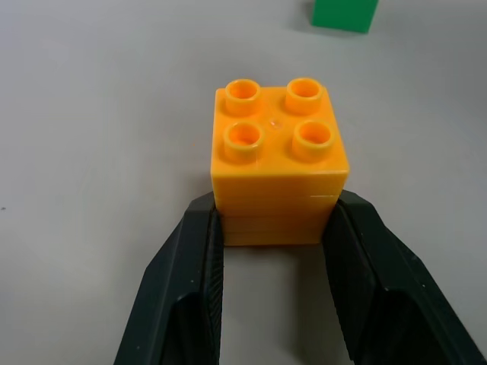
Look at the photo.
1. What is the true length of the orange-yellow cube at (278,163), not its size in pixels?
4.8 centimeters
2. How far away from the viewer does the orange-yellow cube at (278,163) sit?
7.1 centimeters
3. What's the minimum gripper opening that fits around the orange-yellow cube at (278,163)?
3.3 centimeters
